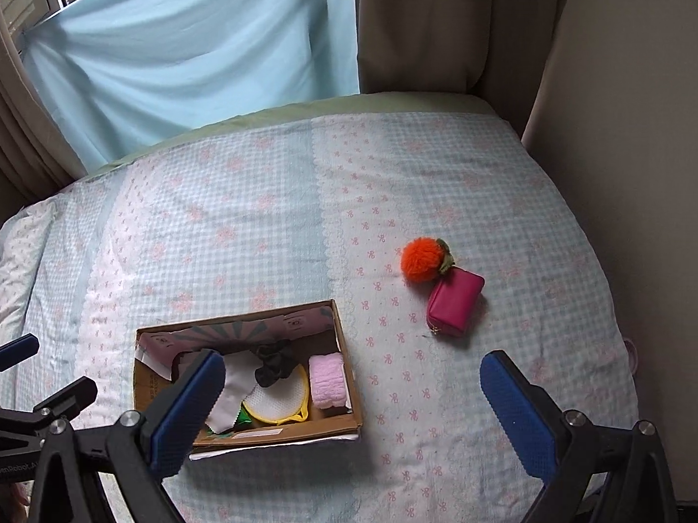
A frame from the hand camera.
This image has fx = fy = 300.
**Question:** To crop the pink fluffy roll at (328, 381) out of the photo while keeping the magenta pouch at (454, 302), which edge should you trim from: bottom or top?
**Answer:** bottom

**Question:** For a viewer looking at a mirror reflection of this photo, which item sits on the left-hand side, the pink fluffy roll at (328, 381) or the magenta pouch at (454, 302)?
**Answer:** the magenta pouch

**Question:** To spot the magenta pouch at (454, 302) near the beginning of an edge-to-edge sweep of the photo, should the sweep begin at the left or right edge?
**Answer:** right

